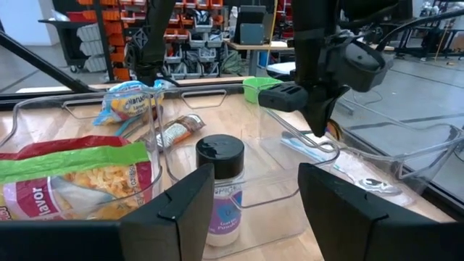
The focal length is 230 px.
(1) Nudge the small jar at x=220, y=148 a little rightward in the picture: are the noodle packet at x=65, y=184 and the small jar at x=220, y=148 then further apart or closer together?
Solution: further apart
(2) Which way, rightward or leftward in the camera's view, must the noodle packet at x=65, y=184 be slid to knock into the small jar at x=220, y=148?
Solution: rightward
